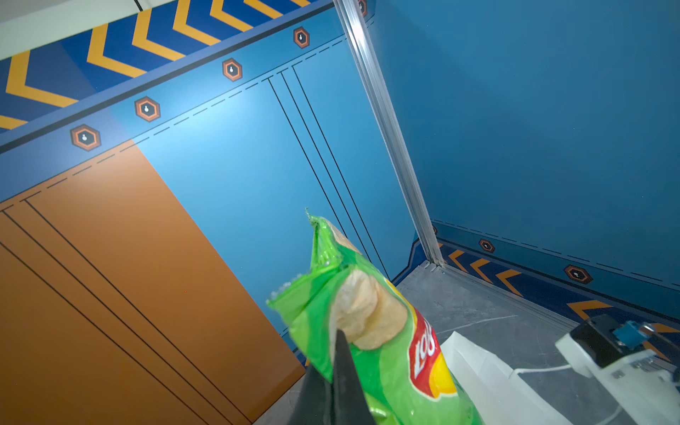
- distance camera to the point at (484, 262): 74 centimeters
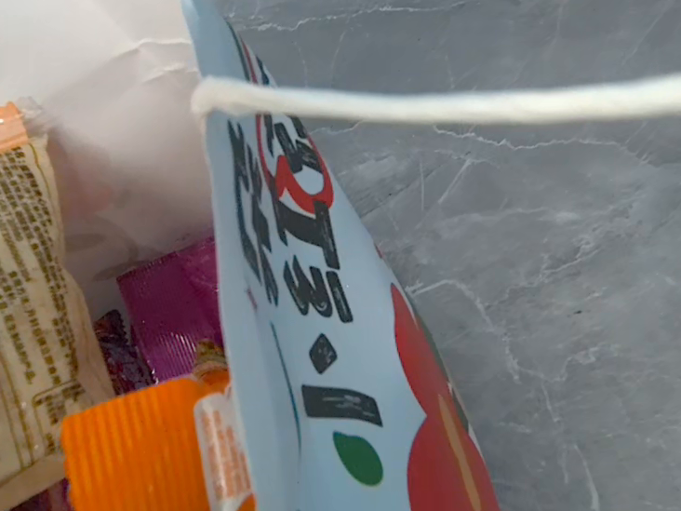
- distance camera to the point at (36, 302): 13 centimeters
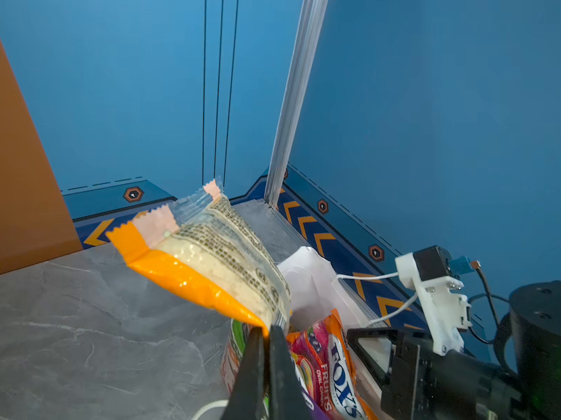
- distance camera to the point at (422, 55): 45 centimeters
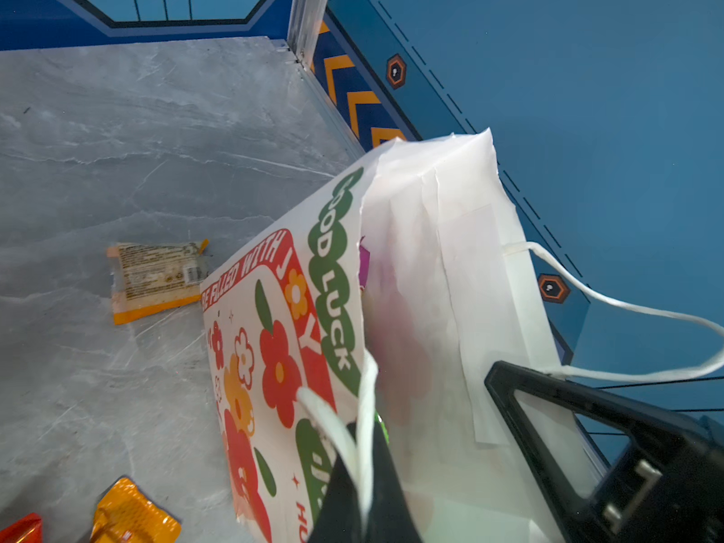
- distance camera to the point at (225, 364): 22 centimeters
